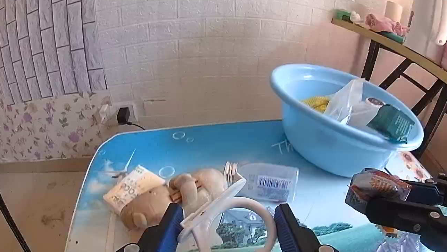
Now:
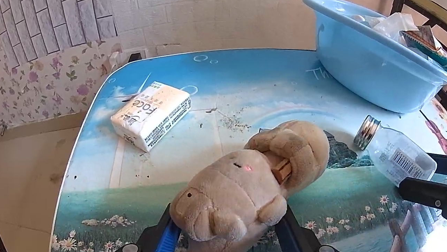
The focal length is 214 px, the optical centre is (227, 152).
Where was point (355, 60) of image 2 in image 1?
[313, 139]
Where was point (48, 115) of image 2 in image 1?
[40, 156]
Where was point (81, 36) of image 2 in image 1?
[73, 85]
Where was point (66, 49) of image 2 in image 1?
[59, 96]
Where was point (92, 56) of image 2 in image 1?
[83, 106]
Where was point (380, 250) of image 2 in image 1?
out of view
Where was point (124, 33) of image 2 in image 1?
[113, 87]
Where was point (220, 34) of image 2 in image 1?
[203, 91]
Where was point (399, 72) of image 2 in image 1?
[353, 147]
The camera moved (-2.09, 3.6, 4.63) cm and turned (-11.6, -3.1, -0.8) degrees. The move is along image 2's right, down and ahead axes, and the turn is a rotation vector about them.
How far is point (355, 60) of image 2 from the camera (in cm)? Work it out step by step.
Same point in image 1: (313, 139)
Lens distortion: too large to triangulate
Depth by eye ≈ 18.6 cm
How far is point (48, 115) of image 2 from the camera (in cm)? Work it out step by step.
Same point in image 1: (40, 156)
Lens distortion: too large to triangulate
Depth by eye ≈ 86.0 cm
